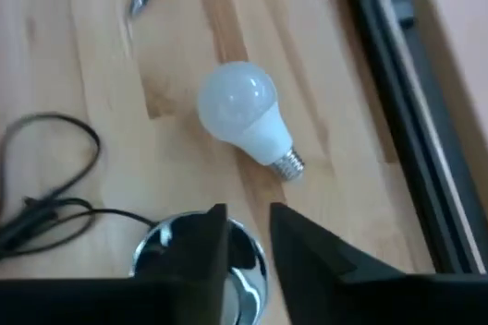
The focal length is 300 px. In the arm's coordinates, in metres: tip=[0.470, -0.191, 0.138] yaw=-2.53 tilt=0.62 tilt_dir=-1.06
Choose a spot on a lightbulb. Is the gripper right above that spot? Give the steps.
Lightbulb: at (245, 109)
Where the gripper would land: (231, 230)
Offset right in the image ≈ 0.007 m
Offset up in the image ≈ 0.077 m
Image right, in the arm's axes = (cos(yaw), sin(yaw)) = (cos(-2.53), sin(-2.53)) = (-0.819, -0.574)
Image up, in the arm's axes = (-sin(yaw), cos(yaw)) = (0.574, -0.819)
Move = offset right × image right + offset up × image up = 0.007 × (-0.819, -0.574) + 0.077 × (0.574, -0.819) = (0.038, -0.067) m
Goal = tip + move = (0.470, -0.191) + (0.038, -0.067) = (0.508, -0.258) m
Distance to move = √(0.038² + (-0.067)²) = 0.077 m
Lined up (within 0.02 m)? 0.077 ≥ 0.02, so no
